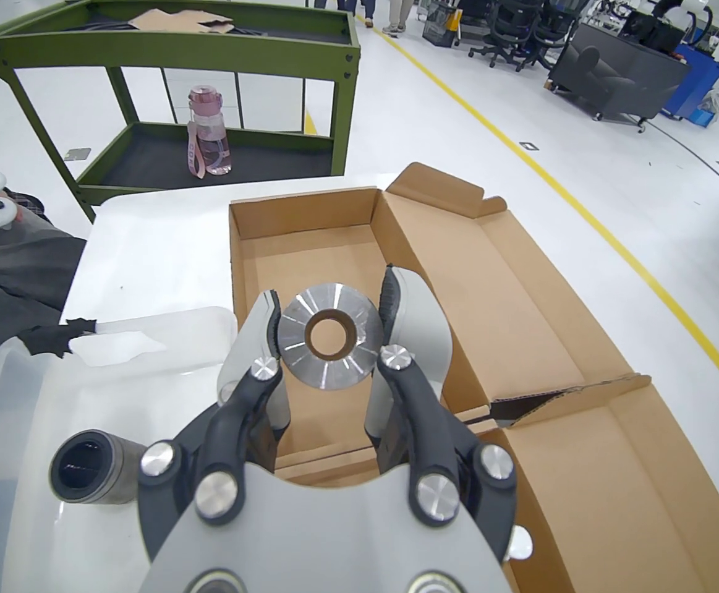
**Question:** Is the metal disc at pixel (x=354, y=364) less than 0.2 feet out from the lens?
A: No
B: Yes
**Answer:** A

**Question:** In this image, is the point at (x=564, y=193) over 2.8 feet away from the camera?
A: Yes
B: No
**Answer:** A

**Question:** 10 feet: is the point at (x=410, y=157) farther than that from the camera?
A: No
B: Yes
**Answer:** A

